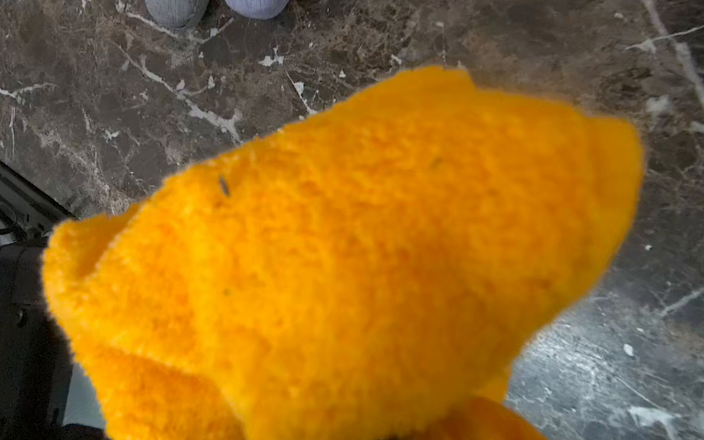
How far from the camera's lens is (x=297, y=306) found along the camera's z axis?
64mm

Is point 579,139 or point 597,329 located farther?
point 597,329

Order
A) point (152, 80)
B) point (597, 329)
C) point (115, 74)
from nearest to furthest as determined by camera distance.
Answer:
point (597, 329), point (152, 80), point (115, 74)

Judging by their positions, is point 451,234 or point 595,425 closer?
point 451,234

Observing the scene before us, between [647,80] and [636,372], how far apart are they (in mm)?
134

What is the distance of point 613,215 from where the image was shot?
0.248 ft

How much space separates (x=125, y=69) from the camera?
37.7cm

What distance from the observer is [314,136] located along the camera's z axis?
7.0 centimetres

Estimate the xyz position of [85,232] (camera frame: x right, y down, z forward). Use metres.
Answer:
(-0.059, 0.002, 0.085)

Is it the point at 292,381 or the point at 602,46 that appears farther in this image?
the point at 602,46

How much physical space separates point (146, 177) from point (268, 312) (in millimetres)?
378

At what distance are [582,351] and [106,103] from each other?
0.453 meters

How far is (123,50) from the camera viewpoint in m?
0.374

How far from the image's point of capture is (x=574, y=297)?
0.077 m

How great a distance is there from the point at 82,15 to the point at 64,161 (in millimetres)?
163

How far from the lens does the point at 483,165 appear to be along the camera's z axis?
0.069 meters

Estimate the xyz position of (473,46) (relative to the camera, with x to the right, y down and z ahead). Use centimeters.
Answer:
(6.9, -9.3, 22.8)

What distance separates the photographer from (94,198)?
43.6cm

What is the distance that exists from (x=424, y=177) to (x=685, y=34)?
19.7 centimetres

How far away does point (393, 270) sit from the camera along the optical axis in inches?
2.59

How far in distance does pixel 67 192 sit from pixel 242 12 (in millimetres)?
348

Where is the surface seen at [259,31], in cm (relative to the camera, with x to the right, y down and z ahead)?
(-7.2, -13.7, 29.4)

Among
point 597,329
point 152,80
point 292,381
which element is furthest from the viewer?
point 152,80
